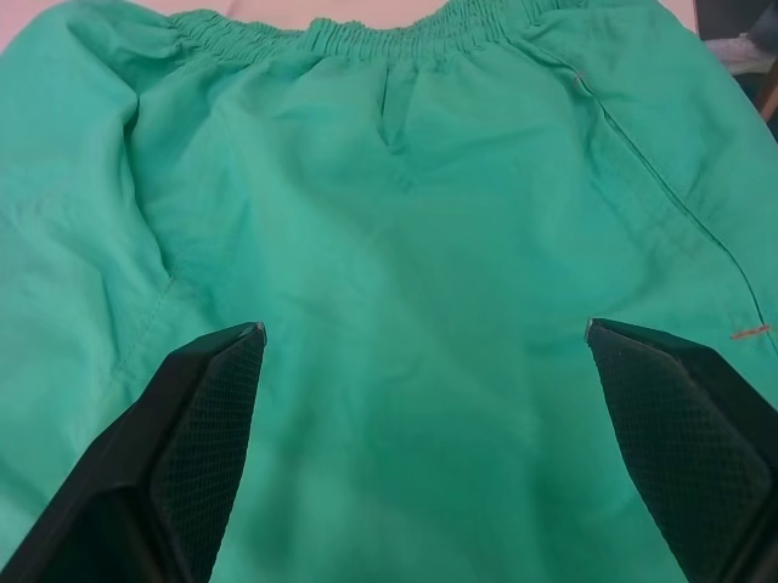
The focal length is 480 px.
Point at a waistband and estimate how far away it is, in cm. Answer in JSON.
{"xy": [463, 24], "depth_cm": 23.9}
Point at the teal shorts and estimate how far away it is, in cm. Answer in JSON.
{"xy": [426, 197], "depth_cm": 19.2}
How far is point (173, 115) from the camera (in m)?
0.229
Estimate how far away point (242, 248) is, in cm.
19.6
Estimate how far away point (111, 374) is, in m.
0.172
